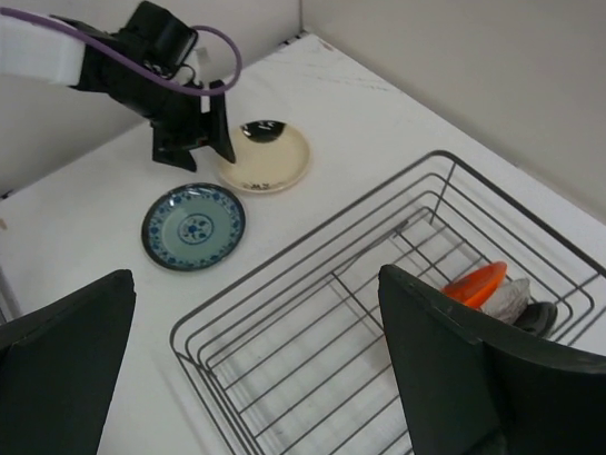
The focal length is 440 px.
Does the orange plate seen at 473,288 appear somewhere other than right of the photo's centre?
no
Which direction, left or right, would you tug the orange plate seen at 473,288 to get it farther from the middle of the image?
right
